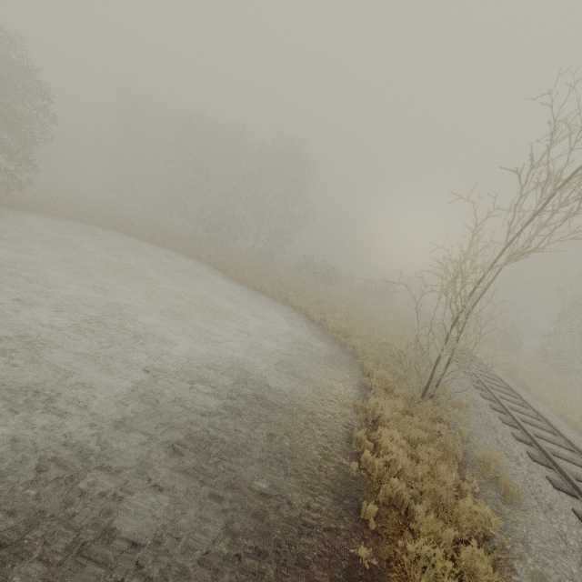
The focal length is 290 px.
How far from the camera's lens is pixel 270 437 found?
6.26 metres

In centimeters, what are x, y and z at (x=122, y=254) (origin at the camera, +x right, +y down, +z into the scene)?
(-1115, -243, 1923)

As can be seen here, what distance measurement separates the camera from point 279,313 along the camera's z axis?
55.7 feet

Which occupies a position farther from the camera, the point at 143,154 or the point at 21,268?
the point at 143,154

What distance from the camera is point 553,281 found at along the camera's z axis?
3450cm

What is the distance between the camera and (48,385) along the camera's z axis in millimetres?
5773

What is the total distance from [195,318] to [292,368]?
4643mm

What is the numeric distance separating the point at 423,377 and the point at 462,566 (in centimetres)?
895

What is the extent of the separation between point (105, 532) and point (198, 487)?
1.30 m

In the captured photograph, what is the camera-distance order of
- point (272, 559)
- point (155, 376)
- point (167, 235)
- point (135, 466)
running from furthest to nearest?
point (167, 235) → point (155, 376) → point (135, 466) → point (272, 559)

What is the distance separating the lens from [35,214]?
22688mm

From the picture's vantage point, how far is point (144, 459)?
189 inches

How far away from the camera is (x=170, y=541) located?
375 centimetres

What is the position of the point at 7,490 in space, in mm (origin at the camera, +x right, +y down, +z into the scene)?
(-3652, 2574, 3752)

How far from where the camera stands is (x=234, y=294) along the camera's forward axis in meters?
18.1

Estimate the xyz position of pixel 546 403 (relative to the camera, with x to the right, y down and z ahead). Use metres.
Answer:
(13.09, 5.76, 14.93)

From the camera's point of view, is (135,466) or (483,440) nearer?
(135,466)

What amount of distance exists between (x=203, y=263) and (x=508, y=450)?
23095 mm

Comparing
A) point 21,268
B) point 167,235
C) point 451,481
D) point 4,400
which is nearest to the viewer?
point 4,400

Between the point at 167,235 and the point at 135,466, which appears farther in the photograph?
the point at 167,235
